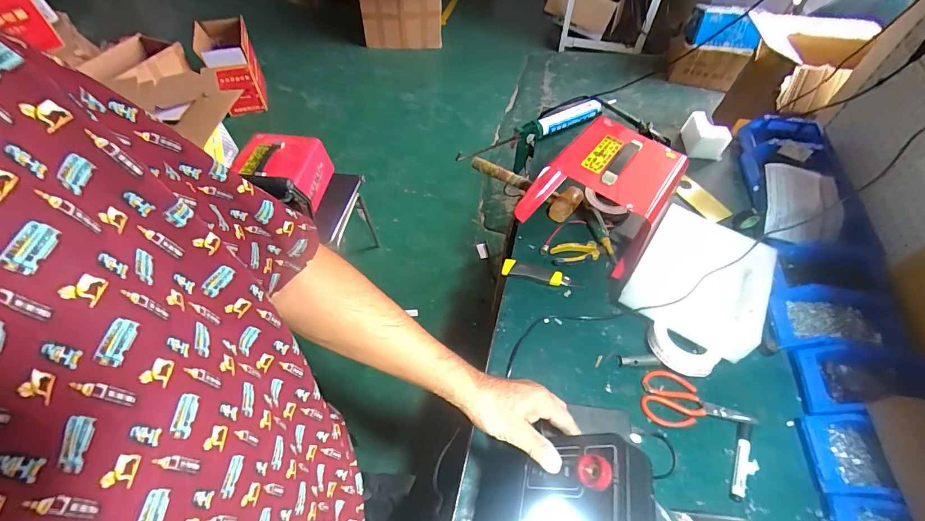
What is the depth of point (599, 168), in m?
0.803
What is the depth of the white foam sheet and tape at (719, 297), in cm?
79.8
